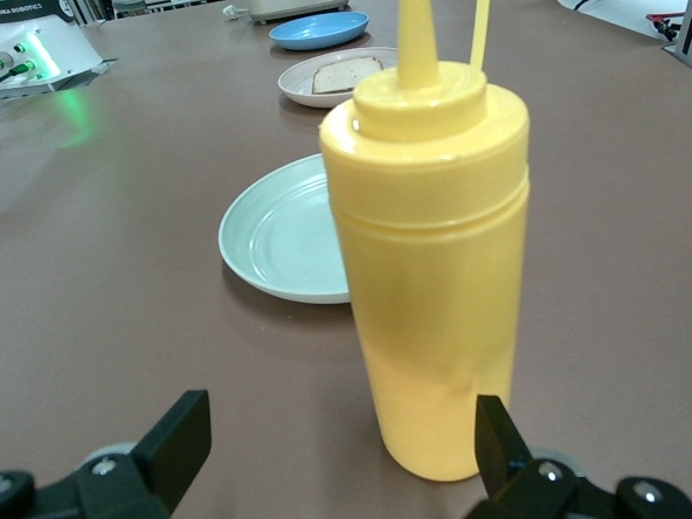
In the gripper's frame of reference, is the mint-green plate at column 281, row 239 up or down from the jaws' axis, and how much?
Up: 3.7cm.
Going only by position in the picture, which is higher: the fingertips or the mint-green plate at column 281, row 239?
The mint-green plate at column 281, row 239.
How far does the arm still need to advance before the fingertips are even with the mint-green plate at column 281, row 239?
21.0cm.
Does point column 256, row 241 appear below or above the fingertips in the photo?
Above.
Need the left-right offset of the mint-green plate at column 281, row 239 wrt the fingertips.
Left: 6.5cm.
